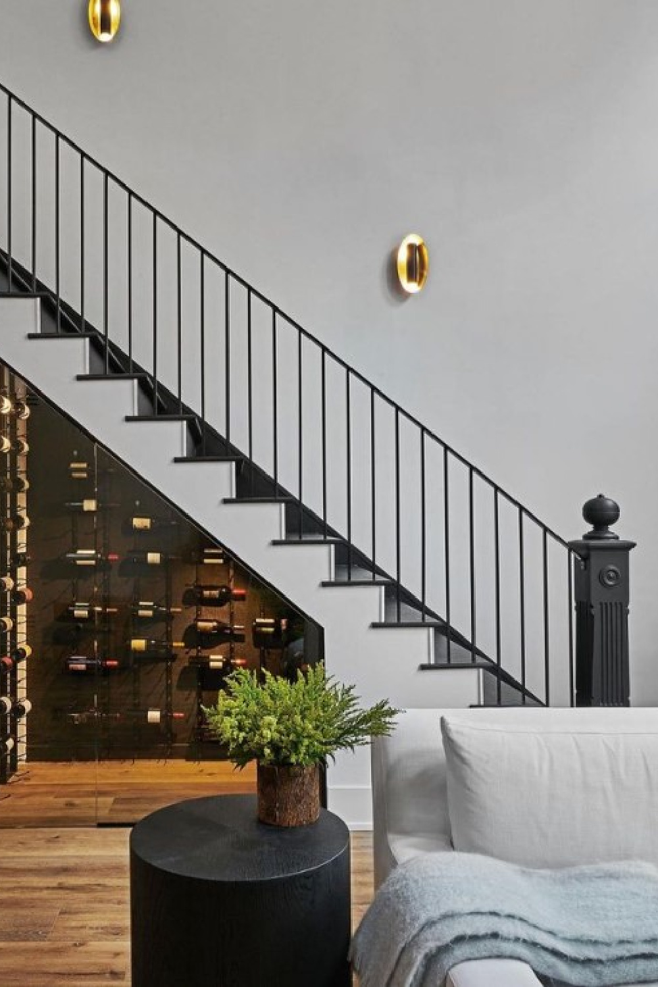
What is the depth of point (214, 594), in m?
3.893
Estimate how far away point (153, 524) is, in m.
3.850
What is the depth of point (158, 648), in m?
3.850
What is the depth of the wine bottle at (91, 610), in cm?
381.8
